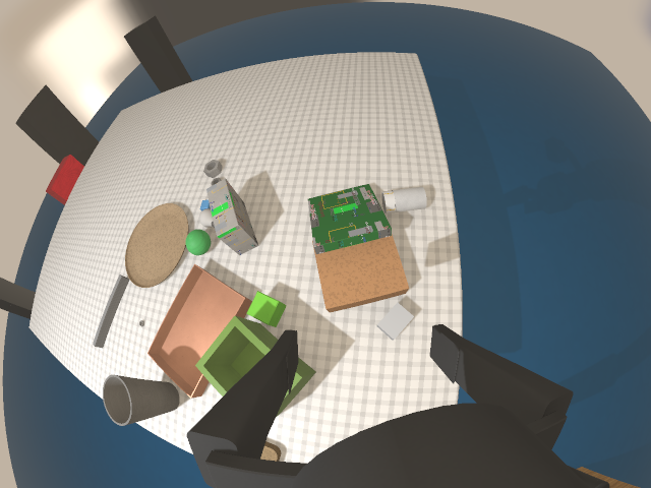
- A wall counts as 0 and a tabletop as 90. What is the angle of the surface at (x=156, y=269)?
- 90 deg
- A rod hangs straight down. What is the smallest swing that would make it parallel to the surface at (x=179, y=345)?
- 90 deg
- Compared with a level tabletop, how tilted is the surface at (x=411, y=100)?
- 0 deg
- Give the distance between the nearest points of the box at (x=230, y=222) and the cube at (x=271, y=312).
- 7.9cm
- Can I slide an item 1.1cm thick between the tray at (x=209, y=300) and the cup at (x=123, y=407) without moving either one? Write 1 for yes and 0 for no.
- 1
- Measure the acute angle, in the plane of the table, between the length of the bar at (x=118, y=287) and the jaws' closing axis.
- 66 deg
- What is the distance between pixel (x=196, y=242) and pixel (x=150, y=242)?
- 16.3cm
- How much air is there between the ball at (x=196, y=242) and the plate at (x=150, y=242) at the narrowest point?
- 1.5cm
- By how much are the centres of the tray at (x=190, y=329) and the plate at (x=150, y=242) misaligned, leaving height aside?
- 20.2cm
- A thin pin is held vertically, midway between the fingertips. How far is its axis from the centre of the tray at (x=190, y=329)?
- 24.6cm
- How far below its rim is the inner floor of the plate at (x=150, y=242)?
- 1.1cm
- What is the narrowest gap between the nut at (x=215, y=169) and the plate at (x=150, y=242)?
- 8.3cm
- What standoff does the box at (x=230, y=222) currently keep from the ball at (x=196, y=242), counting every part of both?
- 3.5cm
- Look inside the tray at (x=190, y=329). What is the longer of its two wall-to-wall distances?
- 16.7cm
